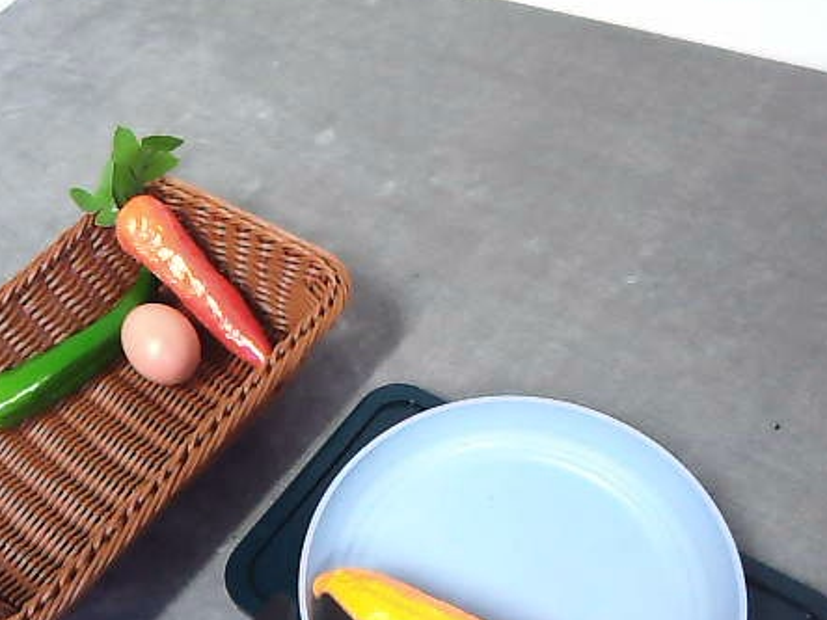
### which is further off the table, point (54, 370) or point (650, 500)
Point (54, 370)

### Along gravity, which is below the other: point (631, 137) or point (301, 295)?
Point (631, 137)

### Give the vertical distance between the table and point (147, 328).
2.2 in

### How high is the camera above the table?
16.0 in

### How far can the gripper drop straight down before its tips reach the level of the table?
11.4 in

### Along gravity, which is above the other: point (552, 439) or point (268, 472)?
Point (552, 439)

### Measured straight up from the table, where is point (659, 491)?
1.0 in

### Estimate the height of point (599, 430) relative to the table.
1.2 in

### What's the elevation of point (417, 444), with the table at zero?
0.9 in

